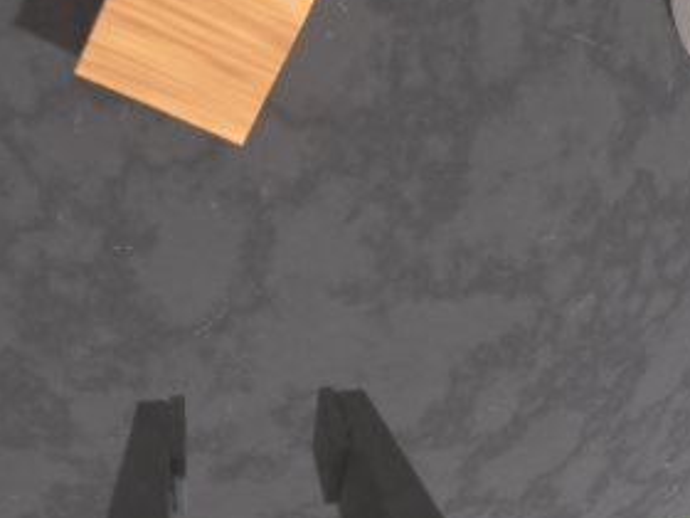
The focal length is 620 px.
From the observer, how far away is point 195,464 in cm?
33.7

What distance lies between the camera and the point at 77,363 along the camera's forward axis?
11.25 inches

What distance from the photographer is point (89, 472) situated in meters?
0.322

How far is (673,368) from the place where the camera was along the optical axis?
16.73 inches

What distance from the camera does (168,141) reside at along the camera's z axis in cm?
24.9

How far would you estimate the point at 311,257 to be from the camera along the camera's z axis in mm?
293

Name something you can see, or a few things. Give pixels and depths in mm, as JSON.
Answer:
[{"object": "block", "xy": [193, 30], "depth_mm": 200}]
